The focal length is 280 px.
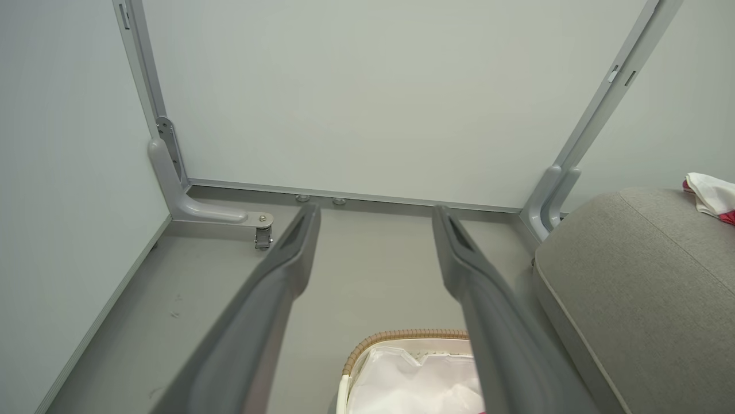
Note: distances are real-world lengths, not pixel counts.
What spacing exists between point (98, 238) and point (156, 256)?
239mm

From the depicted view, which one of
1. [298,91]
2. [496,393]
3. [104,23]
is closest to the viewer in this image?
[496,393]

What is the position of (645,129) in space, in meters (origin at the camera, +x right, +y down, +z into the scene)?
(0.737, -0.240, 0.705)

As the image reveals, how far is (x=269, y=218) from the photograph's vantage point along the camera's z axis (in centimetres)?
67.6

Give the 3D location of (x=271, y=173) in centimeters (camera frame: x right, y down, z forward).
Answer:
(-25.2, -12.1, 72.8)

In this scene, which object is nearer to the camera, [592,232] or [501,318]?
[501,318]

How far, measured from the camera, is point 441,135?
2.274 ft

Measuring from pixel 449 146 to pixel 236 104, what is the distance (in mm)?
515

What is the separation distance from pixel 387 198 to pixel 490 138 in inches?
12.16

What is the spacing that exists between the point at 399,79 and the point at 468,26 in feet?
0.542

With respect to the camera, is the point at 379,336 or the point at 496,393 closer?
the point at 496,393

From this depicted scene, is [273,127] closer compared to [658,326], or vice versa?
[658,326]

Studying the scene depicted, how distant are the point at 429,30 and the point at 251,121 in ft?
1.407

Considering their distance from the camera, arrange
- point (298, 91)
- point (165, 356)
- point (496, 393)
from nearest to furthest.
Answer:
point (496, 393) < point (165, 356) < point (298, 91)

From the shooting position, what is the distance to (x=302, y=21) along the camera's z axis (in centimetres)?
52.2

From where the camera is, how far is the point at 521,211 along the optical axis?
2.840ft

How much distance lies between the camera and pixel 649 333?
390mm

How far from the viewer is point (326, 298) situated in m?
0.624

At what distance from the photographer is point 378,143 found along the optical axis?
69.4 centimetres

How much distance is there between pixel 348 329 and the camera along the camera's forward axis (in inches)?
22.69

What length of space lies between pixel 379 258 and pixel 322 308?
0.677 feet

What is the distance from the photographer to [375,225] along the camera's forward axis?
0.836 m

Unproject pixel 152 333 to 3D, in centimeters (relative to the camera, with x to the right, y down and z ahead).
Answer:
(-40.2, 21.2, 50.3)
